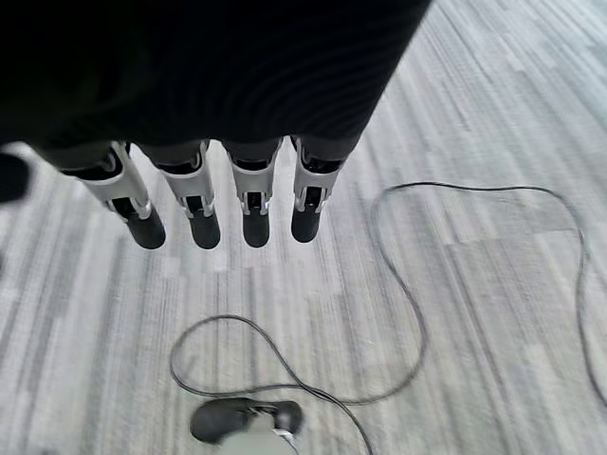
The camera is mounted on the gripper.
I'd like the distance from the camera to the surface at 249,116. (in centimeters)
6.2 cm
If I drew a straight line from the surface at 143,336 to the surface at 363,271, how long would it be (centimeters)?
47.5 cm
hey which is further back, the surface at 174,83 or the surface at 363,271
the surface at 363,271
